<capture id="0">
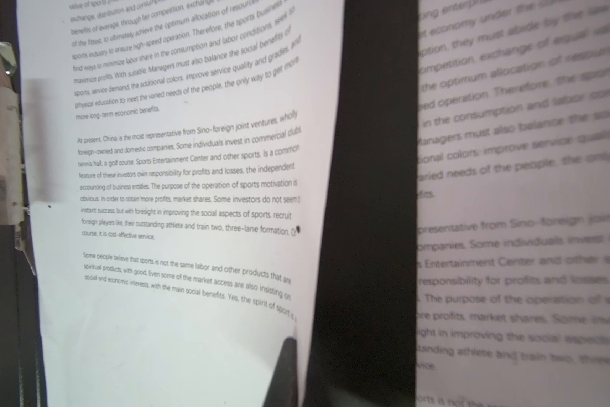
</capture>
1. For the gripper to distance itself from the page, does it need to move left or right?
Right.
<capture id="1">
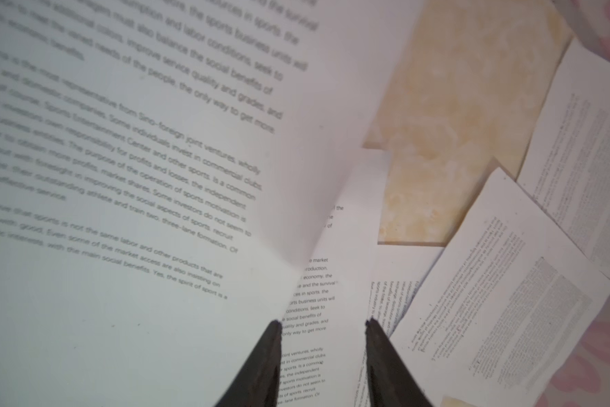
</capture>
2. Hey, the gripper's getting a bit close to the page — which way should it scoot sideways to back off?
Left.
